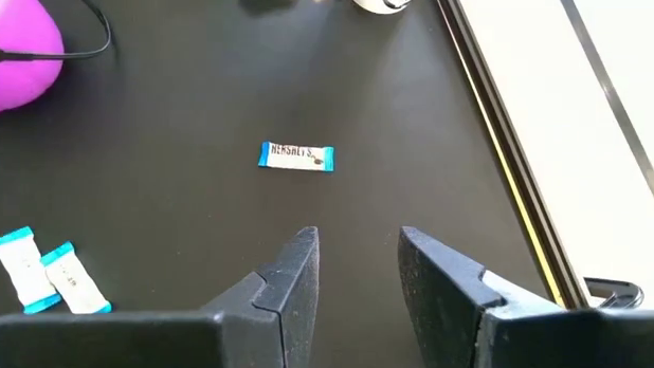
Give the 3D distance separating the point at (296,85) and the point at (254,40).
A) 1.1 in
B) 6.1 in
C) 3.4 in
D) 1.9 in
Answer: C
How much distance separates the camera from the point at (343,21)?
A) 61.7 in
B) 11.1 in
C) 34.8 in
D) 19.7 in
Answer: D
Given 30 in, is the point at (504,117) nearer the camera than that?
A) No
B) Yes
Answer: B
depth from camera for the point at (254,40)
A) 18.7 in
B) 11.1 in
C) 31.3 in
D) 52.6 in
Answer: A
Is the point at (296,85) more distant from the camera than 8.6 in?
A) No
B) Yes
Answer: B
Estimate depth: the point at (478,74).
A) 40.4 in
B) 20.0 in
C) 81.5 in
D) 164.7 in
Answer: B
